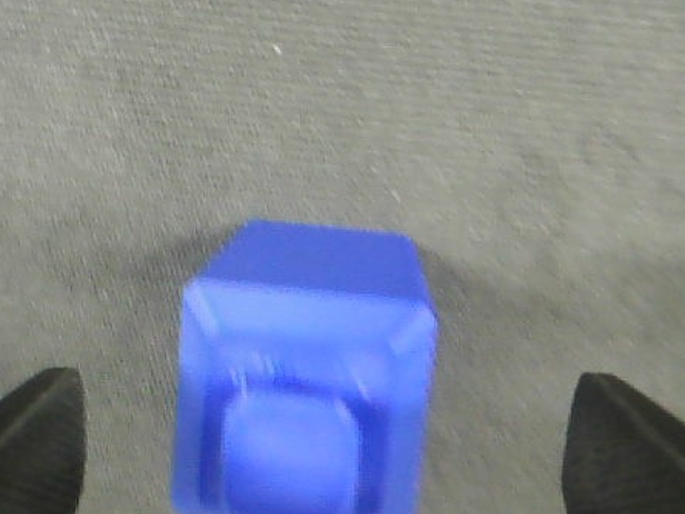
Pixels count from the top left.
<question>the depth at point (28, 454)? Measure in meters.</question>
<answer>0.096 metres</answer>
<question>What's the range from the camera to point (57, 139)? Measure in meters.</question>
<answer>0.212 metres</answer>
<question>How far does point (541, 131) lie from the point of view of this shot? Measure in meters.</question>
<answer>0.205 metres</answer>
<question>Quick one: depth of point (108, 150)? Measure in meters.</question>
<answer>0.212 metres</answer>
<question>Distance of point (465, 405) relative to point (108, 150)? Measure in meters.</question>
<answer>0.124 metres</answer>
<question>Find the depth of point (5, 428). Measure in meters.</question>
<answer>0.094 metres</answer>
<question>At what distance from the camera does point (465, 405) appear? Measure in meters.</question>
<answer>0.220 metres</answer>
